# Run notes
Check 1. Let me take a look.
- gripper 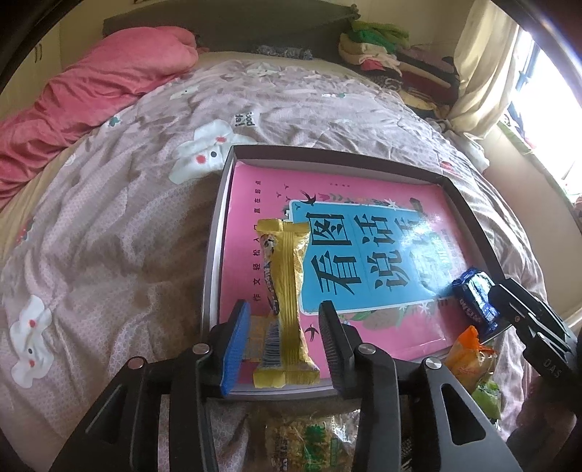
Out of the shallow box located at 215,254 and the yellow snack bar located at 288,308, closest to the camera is the yellow snack bar.
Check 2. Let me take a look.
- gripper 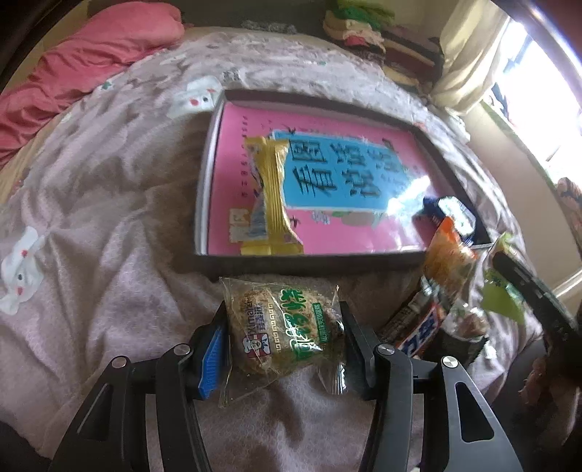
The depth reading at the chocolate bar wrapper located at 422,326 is four inches.
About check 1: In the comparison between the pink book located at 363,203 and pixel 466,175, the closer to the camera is the pink book located at 363,203.
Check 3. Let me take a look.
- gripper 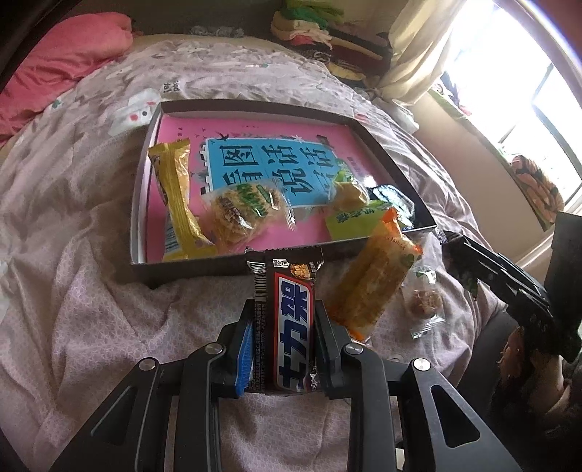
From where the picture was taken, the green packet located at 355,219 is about seven inches away.
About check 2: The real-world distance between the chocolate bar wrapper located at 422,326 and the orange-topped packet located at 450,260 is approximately two inches.
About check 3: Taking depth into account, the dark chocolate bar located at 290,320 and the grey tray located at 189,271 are three inches apart.
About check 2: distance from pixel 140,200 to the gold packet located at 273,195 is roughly four inches
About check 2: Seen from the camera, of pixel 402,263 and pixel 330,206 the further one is pixel 330,206.
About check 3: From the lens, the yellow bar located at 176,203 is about five inches away.
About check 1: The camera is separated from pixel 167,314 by five inches.
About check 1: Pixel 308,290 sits seven inches from the camera.
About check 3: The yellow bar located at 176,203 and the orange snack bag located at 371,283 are six inches apart.
